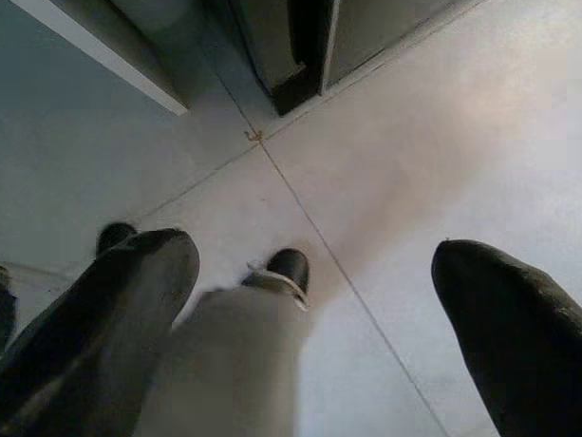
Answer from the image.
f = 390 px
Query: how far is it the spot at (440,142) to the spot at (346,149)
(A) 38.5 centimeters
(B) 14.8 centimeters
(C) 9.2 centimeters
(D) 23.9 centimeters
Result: (B) 14.8 centimeters
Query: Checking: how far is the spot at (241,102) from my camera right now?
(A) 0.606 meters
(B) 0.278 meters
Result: (A) 0.606 meters
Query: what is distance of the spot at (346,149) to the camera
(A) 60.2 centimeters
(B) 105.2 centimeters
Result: (A) 60.2 centimeters
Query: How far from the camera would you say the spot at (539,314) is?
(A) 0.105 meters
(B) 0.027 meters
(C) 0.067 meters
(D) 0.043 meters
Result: (C) 0.067 meters
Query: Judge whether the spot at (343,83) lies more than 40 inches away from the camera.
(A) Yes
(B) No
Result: (B) No
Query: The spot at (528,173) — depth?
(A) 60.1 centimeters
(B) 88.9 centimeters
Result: (A) 60.1 centimeters
